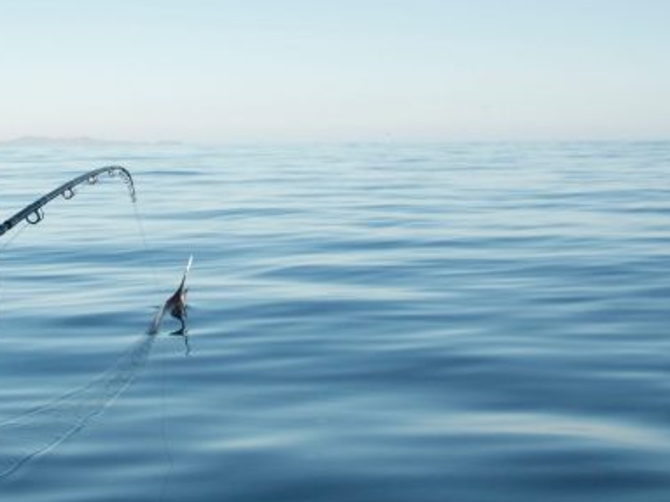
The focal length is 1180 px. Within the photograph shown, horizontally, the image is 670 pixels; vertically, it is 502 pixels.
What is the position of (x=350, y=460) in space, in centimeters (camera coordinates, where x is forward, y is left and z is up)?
(678, -7, -118)

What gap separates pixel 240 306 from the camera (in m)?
12.5

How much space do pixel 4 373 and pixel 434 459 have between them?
4.09m

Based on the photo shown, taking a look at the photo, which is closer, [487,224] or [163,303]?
[163,303]

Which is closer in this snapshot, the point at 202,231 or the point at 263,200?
the point at 202,231

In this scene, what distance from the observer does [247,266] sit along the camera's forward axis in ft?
52.4

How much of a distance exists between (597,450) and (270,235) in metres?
13.7

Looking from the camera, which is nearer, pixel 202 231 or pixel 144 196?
pixel 202 231

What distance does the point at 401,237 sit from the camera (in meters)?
19.9

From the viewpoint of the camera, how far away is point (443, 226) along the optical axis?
2185cm

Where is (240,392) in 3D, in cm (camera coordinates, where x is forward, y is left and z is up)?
(855, 69, -102)

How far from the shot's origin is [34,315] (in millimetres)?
12272

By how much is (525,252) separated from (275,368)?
28.6ft

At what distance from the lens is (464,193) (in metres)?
31.6

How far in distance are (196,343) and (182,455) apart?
3687 mm

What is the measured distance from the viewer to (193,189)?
114 ft

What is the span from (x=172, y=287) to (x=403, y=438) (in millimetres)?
7349

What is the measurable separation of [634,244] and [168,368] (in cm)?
1067

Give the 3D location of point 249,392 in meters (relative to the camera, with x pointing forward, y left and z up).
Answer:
(8.54, 0.63, -1.02)

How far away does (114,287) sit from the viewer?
47.6ft

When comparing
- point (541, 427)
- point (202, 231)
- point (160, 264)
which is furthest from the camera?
point (202, 231)

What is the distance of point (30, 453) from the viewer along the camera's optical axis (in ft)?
22.8

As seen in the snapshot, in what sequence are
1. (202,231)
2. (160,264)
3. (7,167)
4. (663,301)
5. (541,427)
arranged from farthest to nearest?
(7,167)
(202,231)
(160,264)
(663,301)
(541,427)
